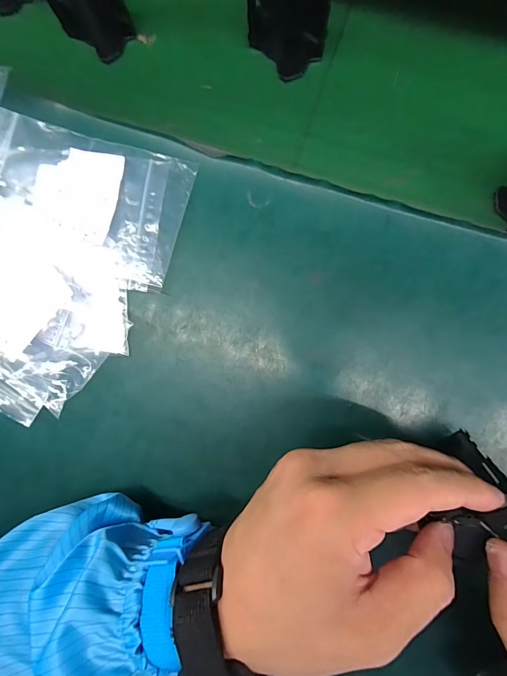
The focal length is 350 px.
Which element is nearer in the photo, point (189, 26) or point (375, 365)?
point (375, 365)

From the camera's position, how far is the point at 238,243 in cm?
25.6

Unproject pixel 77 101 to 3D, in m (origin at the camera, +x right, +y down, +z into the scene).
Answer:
(-0.136, -0.182, 0.271)

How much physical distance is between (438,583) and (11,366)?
0.29 m

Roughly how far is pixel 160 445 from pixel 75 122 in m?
0.25

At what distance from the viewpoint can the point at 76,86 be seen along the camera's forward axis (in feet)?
0.90

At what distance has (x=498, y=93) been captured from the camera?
0.25 metres

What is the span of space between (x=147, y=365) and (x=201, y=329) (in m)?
0.05

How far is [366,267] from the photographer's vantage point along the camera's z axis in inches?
9.69

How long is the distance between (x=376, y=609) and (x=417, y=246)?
20.9 centimetres

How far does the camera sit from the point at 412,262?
0.795 ft

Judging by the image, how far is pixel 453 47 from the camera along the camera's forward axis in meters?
0.26

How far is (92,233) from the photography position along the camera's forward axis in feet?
0.83

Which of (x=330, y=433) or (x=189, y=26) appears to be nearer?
(x=330, y=433)

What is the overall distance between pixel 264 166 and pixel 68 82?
6.82 inches

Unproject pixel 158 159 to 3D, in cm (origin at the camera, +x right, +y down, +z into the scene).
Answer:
(-7.0, -13.1, 25.9)

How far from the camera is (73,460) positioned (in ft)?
0.88

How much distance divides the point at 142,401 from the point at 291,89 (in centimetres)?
25.5

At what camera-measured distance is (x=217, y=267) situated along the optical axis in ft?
0.84

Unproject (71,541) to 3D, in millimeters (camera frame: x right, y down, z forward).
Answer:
(-105, 117, 198)
